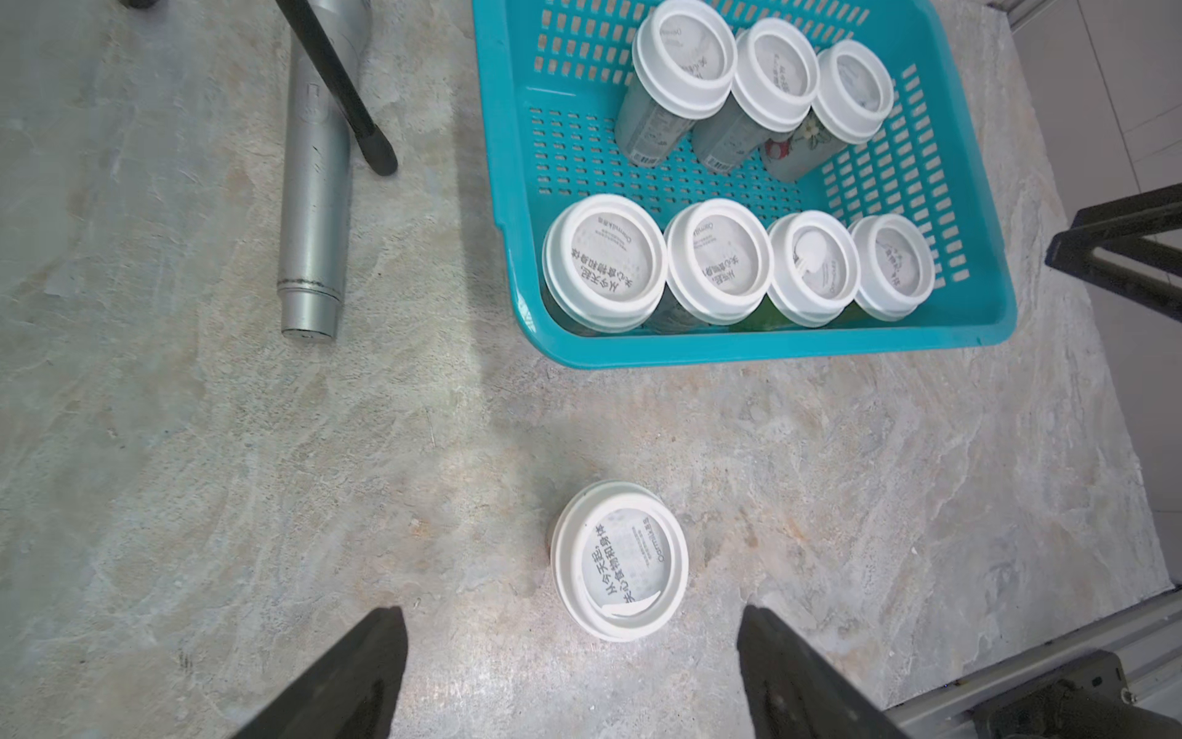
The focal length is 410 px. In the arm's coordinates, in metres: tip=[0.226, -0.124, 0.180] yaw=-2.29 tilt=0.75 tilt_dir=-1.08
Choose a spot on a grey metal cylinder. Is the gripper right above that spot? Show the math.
Grey metal cylinder: at (314, 226)
Where the gripper would land: (489, 534)
Error right in the image: about -0.105 m
Error up in the image: about 0.158 m
Image right, in the arm's axes = (cos(yaw), sin(yaw)) = (cos(-2.29), sin(-2.29)) = (-0.659, -0.752)
Image up, in the arm's axes = (-sin(yaw), cos(yaw)) = (0.752, -0.659)
Move = error right * image right + error up * image up = -0.105 * (-0.659, -0.752) + 0.158 * (0.752, -0.659) = (0.188, -0.025) m
Target = tip + move = (0.226, -0.124) + (0.188, -0.025) = (0.414, -0.149) m
Length of the move = sqrt(0.188^2 + (-0.025)^2) = 0.190 m
Lined up (within 0.02 m)? 0.190 >= 0.02, so no
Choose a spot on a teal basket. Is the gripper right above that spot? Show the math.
Teal basket: at (551, 47)
Where the gripper would land: (489, 534)
Error right in the image: about 0.025 m
Error up in the image: about 0.307 m
Image right, in the arm's axes = (cos(yaw), sin(yaw)) = (cos(-2.29), sin(-2.29)) = (-0.659, -0.752)
Image up, in the arm's axes = (-sin(yaw), cos(yaw)) = (0.752, -0.659)
Move = error right * image right + error up * image up = 0.025 * (-0.659, -0.752) + 0.307 * (0.752, -0.659) = (0.214, -0.221) m
Target = tip + move = (0.226, -0.124) + (0.214, -0.221) = (0.440, -0.345) m
Length of the move = sqrt(0.214^2 + (-0.221)^2) = 0.308 m
Lined up (within 0.02 m)? 0.308 >= 0.02, so no
